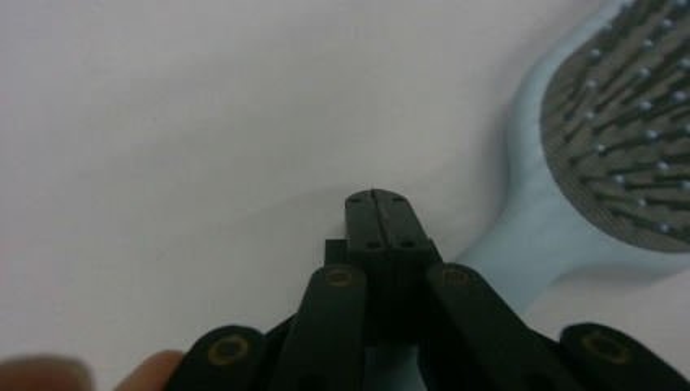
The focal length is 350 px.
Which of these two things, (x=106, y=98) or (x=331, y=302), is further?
(x=106, y=98)

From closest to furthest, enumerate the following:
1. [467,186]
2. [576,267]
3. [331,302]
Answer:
[331,302] < [576,267] < [467,186]

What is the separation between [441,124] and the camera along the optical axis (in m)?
0.116

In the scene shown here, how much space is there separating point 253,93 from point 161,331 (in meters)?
0.081

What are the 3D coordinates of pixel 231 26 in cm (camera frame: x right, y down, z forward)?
(-4.1, -6.2, 12.8)

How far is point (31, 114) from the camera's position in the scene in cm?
12.4

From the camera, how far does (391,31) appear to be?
124 mm

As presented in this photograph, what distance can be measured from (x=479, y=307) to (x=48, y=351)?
4.89 inches

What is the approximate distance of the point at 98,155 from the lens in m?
0.119

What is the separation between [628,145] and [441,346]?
0.069 m

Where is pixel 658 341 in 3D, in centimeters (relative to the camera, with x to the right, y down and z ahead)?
(8.4, 3.9, 9.5)

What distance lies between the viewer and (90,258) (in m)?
0.112

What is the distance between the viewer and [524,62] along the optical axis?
0.119 metres

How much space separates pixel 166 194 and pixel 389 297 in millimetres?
81

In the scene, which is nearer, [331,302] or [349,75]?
[331,302]

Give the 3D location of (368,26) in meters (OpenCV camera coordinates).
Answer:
(0.008, -0.060, 0.125)

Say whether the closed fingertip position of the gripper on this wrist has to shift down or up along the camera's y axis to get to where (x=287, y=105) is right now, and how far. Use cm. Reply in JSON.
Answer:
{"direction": "up", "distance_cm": 3.8}

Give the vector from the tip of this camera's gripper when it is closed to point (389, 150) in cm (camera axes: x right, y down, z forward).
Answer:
(0.5, -2.2, 0.1)

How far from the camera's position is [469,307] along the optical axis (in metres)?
0.062

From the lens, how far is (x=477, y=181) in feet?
0.366

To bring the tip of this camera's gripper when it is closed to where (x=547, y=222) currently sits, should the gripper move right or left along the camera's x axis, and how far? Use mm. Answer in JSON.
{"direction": "right", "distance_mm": 41}

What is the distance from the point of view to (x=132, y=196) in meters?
0.115

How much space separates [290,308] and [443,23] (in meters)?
0.108

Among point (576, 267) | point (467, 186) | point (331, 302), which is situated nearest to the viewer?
point (331, 302)

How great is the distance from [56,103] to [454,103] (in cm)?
13.9

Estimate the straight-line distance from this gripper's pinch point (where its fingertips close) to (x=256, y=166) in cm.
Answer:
4.2
